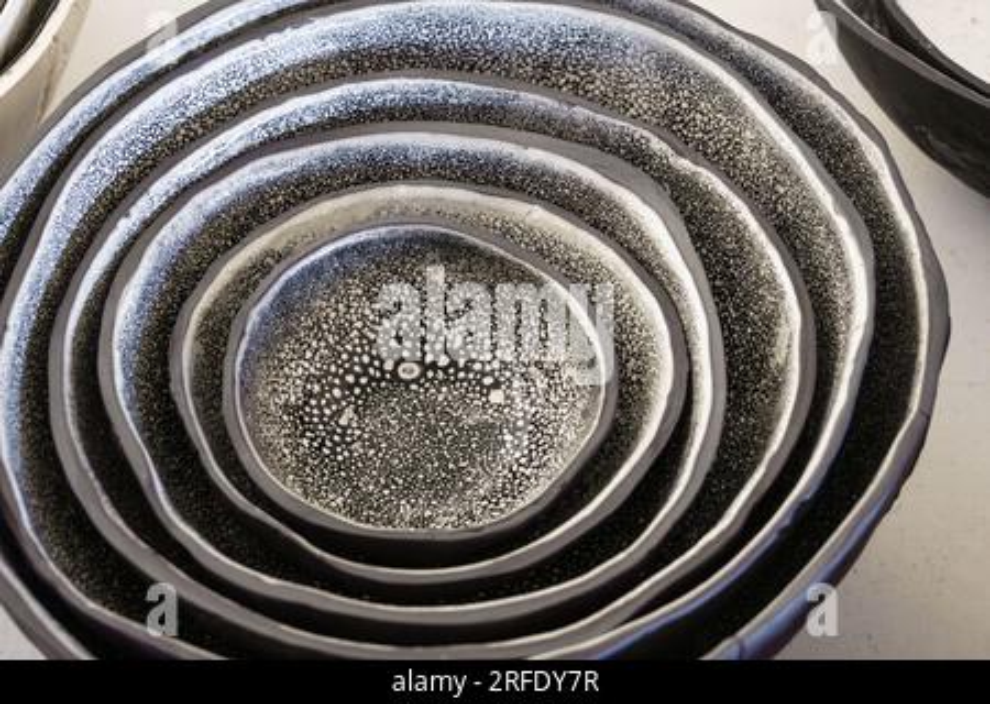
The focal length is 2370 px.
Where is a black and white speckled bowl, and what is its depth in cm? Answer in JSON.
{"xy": [425, 386], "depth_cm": 75.9}
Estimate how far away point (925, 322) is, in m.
0.66
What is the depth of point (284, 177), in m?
0.73
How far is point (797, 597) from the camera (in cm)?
60.9
